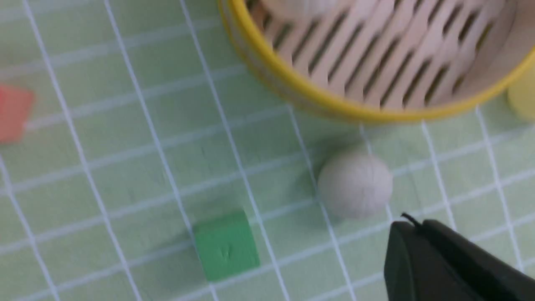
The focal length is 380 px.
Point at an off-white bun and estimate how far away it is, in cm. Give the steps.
Pixel: (355, 176)
Endpoints: (318, 183), (392, 183)
Size in the image = 392 - 318 = 74 px
Physical size ≈ 5.1 cm
Distance = focal length × physical size / size in the image = 380 × 5.1 / 74 = 26.2 cm
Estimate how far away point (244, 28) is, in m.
0.205
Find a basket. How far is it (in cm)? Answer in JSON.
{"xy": [394, 59], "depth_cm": 25.9}
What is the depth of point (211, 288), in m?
0.269
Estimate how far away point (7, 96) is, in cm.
21.4
